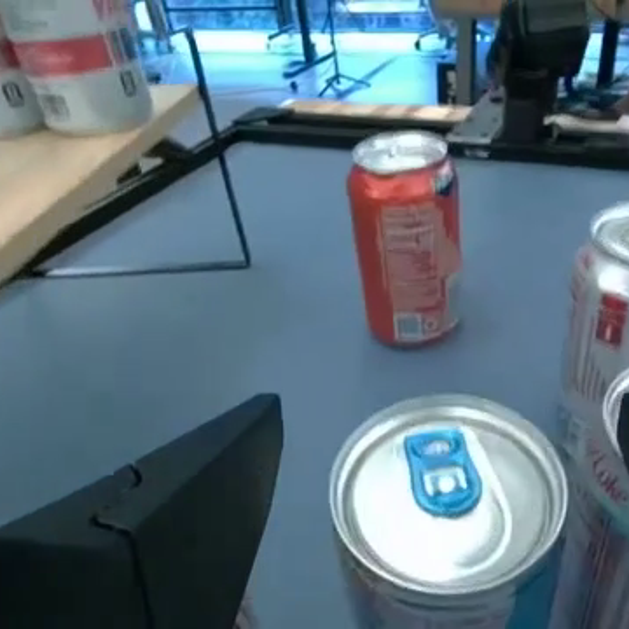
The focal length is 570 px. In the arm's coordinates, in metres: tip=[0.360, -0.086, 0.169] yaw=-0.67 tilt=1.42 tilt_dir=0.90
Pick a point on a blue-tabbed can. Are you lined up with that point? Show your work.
Blue-tabbed can: at (446, 507)
Where the gripper would land if lowered straight down: (448, 502)
Gap right in the image ≈ 0.000 m
Gap up in the image ≈ 0.000 m
Image right, in the arm's axes = (cos(yaw), sin(yaw)) = (cos(-0.67), sin(-0.67)) = (0.784, -0.621)
Image up, in the arm's axes = (-sin(yaw), cos(yaw)) = (0.621, 0.784)
Move = gap right × image right + gap up × image up = 0.000 × (0.784, -0.621) + 0.000 × (0.621, 0.784) = (0.000, 0.000) m
New position = tip + move = (0.360, -0.086) + (0.000, 0.000) = (0.360, -0.086) m
Length of the move = √(0.000² + 0.000²) = 0.000 m
Lined up (within 0.02 m)? 0.000 < 0.02, so yes
